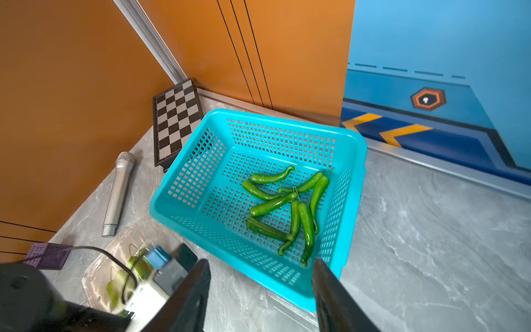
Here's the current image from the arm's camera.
Operator: In cm, how far is the glossy slender green pepper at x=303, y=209 from the fingertips along x, y and z, given camera axes x right, y down, z forward? Positive values mean it lies in that axis's positive direction from the fingertips.
Robot: (8.0, 3.1, 25.3)
